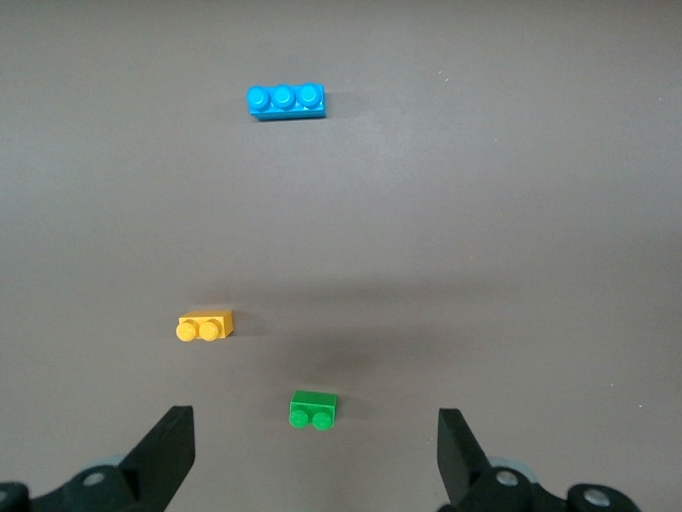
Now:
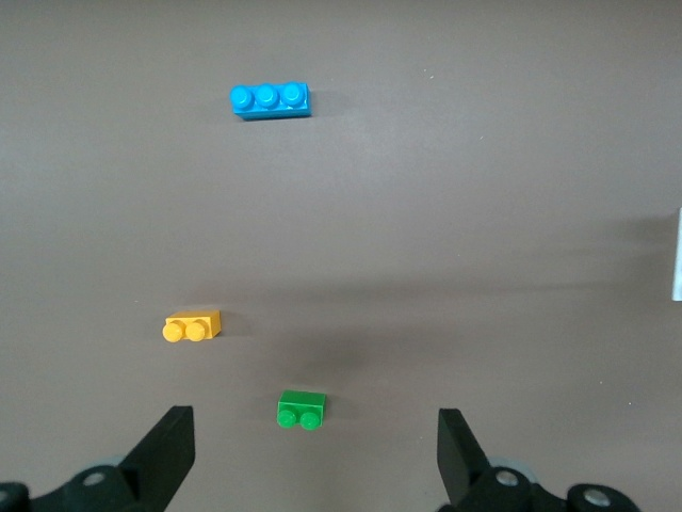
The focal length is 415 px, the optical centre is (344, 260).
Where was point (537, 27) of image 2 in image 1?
[552, 30]
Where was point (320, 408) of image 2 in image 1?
[332, 408]
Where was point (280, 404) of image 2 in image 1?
[292, 404]
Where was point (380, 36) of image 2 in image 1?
[396, 39]
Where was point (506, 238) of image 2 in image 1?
[519, 240]
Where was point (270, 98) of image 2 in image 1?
[286, 99]
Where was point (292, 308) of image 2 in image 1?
[305, 309]
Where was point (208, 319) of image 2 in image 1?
[221, 319]
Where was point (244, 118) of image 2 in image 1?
[259, 119]
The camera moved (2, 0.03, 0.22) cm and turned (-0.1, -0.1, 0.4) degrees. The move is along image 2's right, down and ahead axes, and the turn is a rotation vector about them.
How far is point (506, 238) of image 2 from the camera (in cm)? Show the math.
Same point in image 1: (519, 240)
Lens distortion: small
Without the rotation = (519, 240) rotated by (0.1, 0.1, -0.4) degrees = (520, 238)
Shift in x = 520 - 506 = 14 px
Pixels from centre = 520 - 344 = 176 px
Depth = (focal length × move right - pixels from centre × move ahead) / shift = (415 × 2 - 176 × 0.22) / 14 = (830 - 38.72) / 14 = 791.28 / 14 = 56.5 cm
